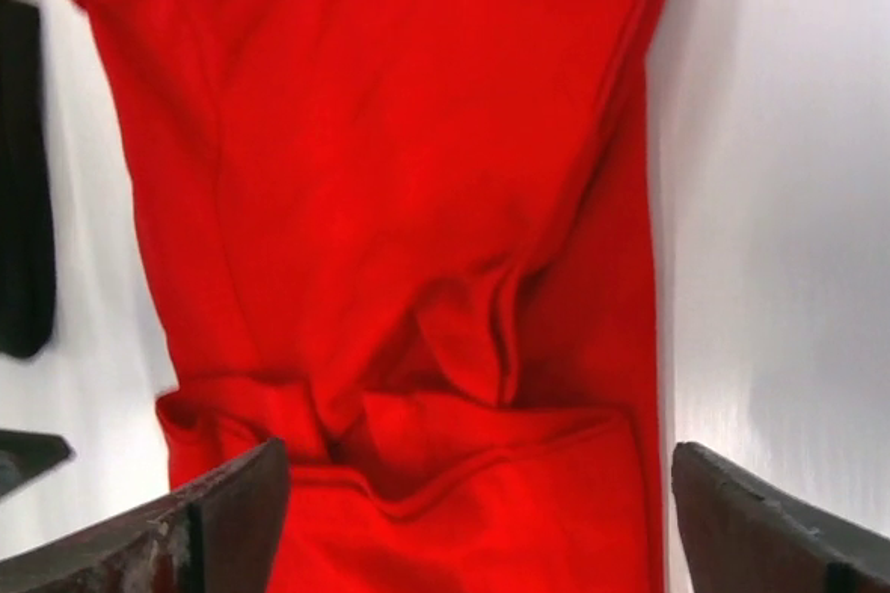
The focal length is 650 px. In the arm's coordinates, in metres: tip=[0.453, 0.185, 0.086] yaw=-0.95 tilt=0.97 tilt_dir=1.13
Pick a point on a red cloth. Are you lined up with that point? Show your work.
Red cloth: pixel (391, 212)
Spot straight below the gripper: (592, 426)
Offset right in the picture ≈ -0.080 m
Offset up in the picture ≈ 0.071 m
Picture right, in the arm's axes = (cos(yaw), sin(yaw)) = (cos(-0.95), sin(-0.95)) = (0.582, -0.813)
Picture up, in the arm's axes = (-sin(yaw), cos(yaw)) = (0.813, 0.582)
Move = offset right × picture right + offset up × picture up = -0.080 × (0.582, -0.813) + 0.071 × (0.813, 0.582) = (0.011, 0.106) m
New position = tip + move = (0.453, 0.185) + (0.011, 0.106) = (0.464, 0.291) m
Distance to move = √(0.011² + 0.106²) = 0.107 m
Lined up (within 0.02 m)? 0.107 ≥ 0.02, so no
